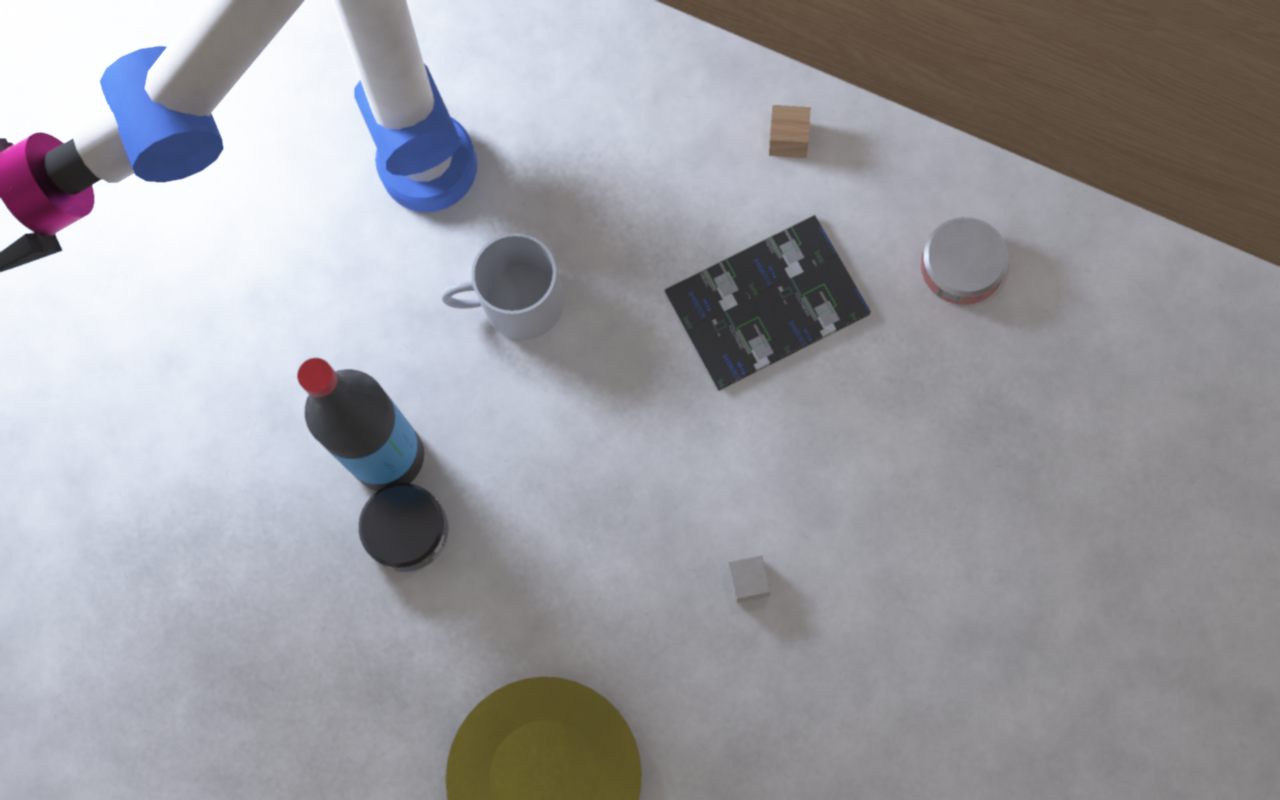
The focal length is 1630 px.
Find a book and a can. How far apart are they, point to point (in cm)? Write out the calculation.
Book: pixel (767, 302), depth ~ 166.6 cm
Can: pixel (403, 527), depth ~ 159.8 cm
Difference across the image ~ 42.6 cm
Depth difference = 166.6 - 159.8 = 6.8 cm
Distance = sqrt(difference across the image**2 + depth difference**2) = sqrt(42.6**2 + 6.8**2) = 43.1 cm
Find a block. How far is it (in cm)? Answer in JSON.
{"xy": [749, 578], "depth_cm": 157.6}
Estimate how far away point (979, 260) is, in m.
1.638
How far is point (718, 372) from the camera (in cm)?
164.9
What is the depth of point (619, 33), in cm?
176.3
